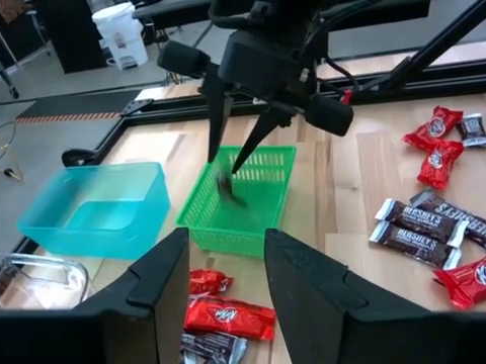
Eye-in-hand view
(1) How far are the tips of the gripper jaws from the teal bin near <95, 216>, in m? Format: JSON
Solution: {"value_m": 0.432}
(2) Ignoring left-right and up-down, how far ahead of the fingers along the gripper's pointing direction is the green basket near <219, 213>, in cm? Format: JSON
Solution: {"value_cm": 30.3}
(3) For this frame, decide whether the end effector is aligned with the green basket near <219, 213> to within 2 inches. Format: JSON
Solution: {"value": false}
